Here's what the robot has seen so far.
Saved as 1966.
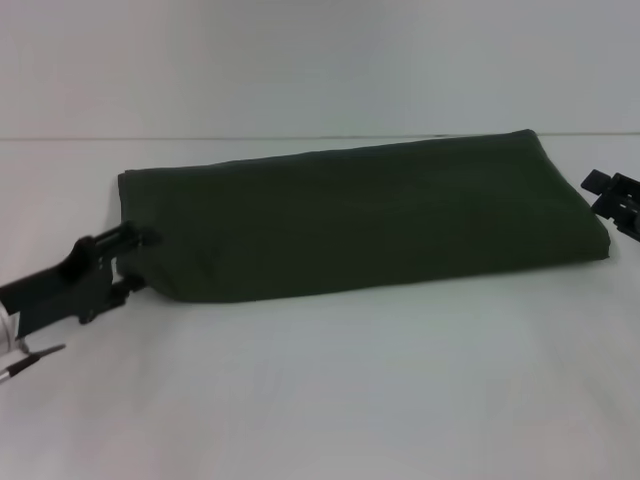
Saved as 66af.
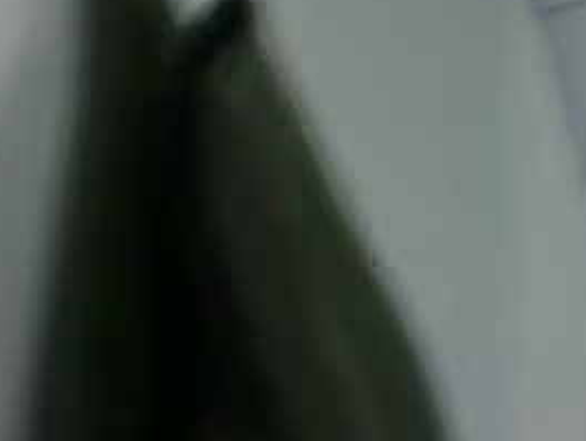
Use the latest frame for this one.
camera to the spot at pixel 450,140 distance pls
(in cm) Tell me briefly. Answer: 60.2 cm, roughly.
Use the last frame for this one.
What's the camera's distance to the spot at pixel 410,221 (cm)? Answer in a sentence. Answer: It's 49.8 cm away.
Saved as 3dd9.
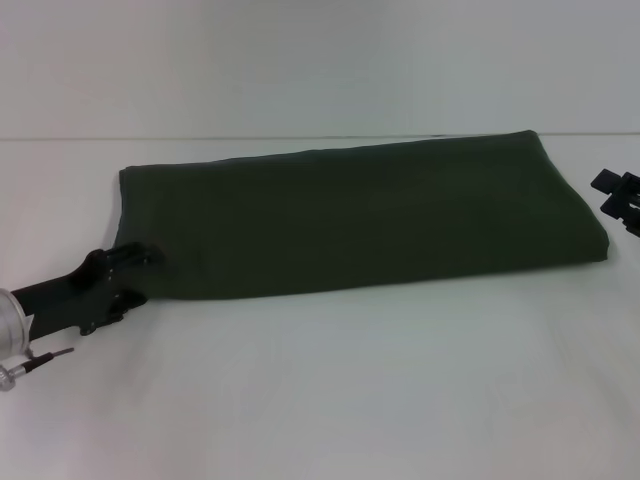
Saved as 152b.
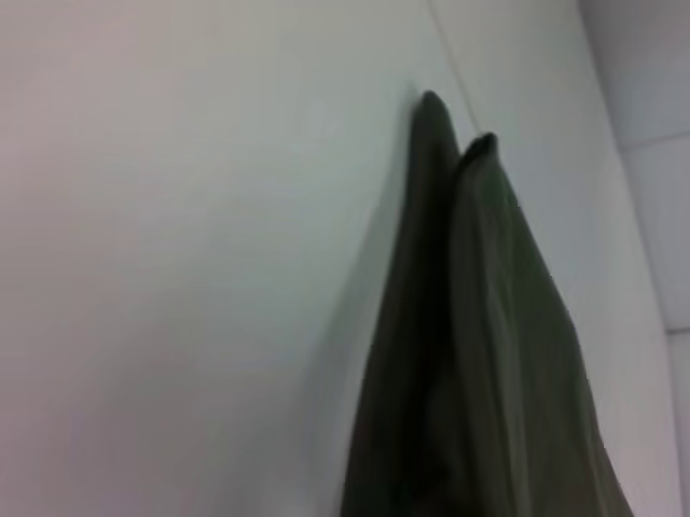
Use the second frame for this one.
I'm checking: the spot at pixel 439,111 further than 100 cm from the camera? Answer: nope
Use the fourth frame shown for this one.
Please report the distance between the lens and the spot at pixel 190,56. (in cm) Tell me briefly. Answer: 16.1 cm from the camera.
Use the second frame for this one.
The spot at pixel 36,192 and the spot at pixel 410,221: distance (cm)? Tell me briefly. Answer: ~27.8 cm
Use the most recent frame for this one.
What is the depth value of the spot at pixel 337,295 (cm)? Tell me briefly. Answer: 20.2 cm or so.
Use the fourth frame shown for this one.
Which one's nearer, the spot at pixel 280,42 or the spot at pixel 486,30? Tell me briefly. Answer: Looks like the spot at pixel 280,42.
